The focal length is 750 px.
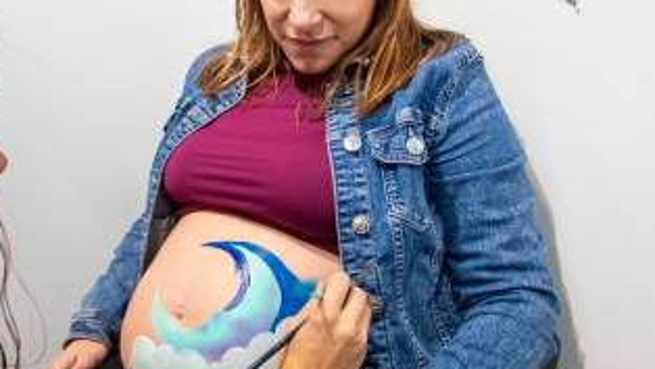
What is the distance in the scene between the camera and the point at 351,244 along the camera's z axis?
1.07 meters

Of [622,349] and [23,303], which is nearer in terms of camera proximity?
[622,349]

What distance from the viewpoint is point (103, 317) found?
1223mm

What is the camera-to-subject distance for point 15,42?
149cm

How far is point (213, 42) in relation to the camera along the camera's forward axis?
1652 mm

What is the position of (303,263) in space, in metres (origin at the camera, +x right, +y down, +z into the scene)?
(-0.04, 0.11, 1.08)

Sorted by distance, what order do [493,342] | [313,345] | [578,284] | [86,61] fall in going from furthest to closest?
[86,61], [578,284], [493,342], [313,345]

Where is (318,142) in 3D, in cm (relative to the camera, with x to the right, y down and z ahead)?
(-2, -6, 111)

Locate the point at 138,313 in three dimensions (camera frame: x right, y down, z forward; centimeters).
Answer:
(-28, 19, 110)

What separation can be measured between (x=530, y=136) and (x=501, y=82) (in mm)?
105

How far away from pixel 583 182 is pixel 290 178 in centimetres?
42

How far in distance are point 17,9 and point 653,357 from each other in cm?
127

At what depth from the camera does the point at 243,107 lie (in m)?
1.21

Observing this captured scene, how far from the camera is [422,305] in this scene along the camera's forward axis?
3.64 feet

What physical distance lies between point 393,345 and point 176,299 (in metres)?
0.30

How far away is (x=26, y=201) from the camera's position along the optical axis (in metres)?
1.58

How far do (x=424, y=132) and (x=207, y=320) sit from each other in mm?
396

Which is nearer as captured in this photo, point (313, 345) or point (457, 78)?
point (313, 345)

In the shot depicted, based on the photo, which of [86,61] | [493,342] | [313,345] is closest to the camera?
[313,345]

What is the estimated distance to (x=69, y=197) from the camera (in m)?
1.61

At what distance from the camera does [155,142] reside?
1660mm

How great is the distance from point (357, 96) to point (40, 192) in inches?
32.9

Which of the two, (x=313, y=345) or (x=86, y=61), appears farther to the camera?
(x=86, y=61)
